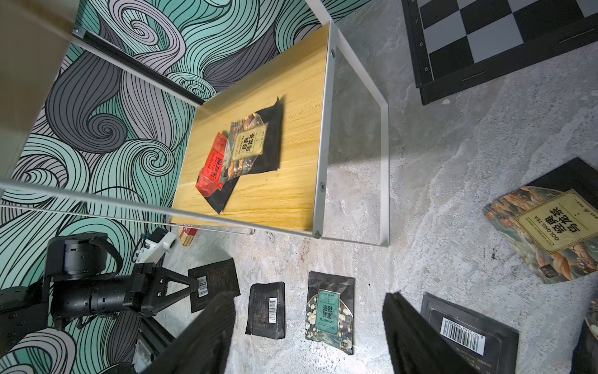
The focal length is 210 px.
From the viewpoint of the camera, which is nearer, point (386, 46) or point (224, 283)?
point (386, 46)

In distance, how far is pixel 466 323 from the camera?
0.21 meters

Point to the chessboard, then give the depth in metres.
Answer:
[505, 35], 0.219 metres

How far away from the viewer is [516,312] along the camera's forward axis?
19.7 cm

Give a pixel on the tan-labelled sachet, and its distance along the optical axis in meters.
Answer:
(550,233), 0.191 meters

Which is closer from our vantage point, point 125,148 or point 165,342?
point 165,342

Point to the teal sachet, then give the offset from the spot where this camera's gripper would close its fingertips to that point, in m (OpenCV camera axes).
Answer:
(330, 311), offset (0.037, 0.120, 0.208)

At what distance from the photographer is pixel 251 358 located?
37.3cm

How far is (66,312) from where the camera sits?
0.33 metres

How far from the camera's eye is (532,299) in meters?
0.19

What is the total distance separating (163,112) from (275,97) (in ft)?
2.39

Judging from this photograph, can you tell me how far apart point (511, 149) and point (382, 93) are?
0.18m

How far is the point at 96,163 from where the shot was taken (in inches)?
24.28

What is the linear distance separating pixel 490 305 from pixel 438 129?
18.9 centimetres

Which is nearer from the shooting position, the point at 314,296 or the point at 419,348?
the point at 419,348

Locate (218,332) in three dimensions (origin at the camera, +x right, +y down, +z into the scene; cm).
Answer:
(-3.1, 5.0, 7.6)

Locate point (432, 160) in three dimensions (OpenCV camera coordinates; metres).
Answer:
(0.163, -0.029, 0.268)

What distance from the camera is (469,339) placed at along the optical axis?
0.21 m

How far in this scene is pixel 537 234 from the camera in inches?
7.68

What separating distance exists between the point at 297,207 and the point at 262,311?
0.940 ft
